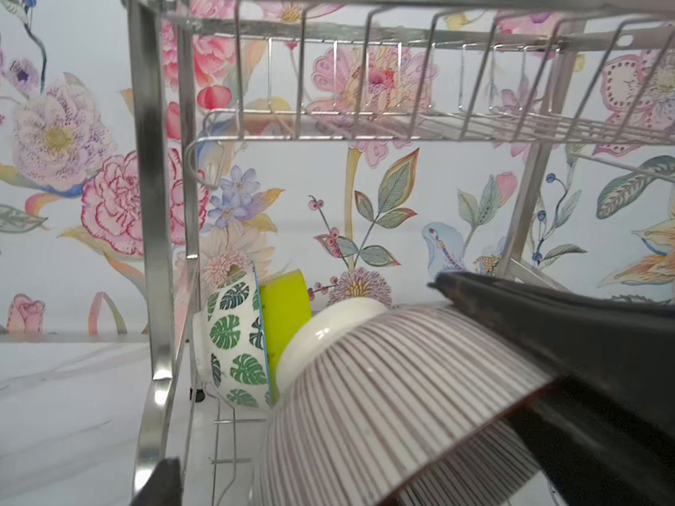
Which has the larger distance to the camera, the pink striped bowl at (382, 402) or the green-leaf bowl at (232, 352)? the green-leaf bowl
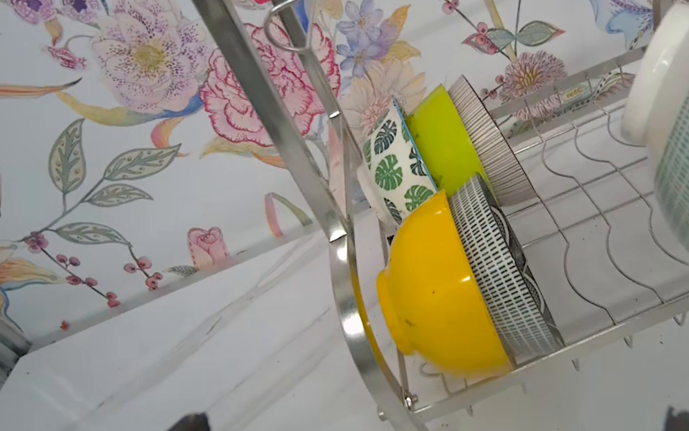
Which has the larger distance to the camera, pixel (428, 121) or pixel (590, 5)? pixel (590, 5)
